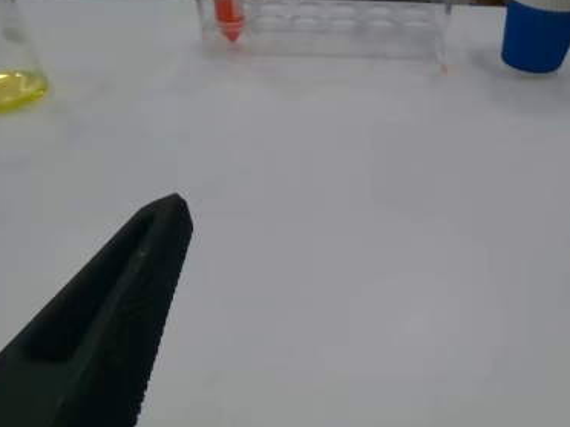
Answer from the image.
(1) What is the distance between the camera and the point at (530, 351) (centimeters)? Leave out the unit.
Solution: 24.4
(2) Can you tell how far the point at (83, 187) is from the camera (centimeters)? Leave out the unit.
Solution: 36.9
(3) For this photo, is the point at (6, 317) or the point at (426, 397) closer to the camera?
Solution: point at (426, 397)
